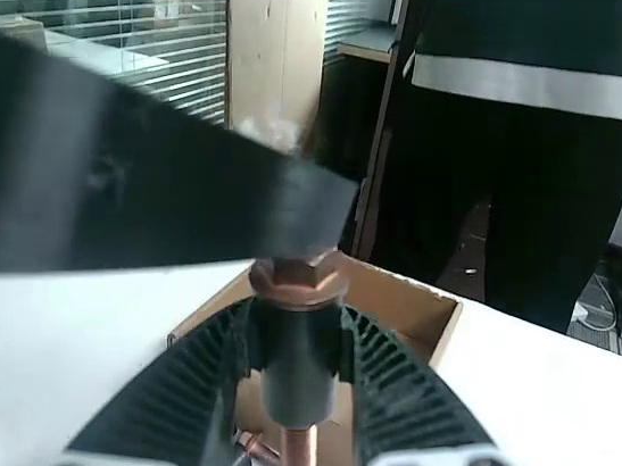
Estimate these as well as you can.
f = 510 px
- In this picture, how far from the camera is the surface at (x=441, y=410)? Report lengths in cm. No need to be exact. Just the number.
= 9
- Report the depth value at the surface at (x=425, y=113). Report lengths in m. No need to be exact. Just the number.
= 0.88
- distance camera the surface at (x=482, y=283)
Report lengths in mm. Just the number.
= 1221
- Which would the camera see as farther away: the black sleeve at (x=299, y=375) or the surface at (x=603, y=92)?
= surface at (x=603, y=92)
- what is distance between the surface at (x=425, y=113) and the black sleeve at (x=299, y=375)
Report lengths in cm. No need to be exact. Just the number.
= 82
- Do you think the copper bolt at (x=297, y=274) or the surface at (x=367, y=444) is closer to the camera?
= surface at (x=367, y=444)
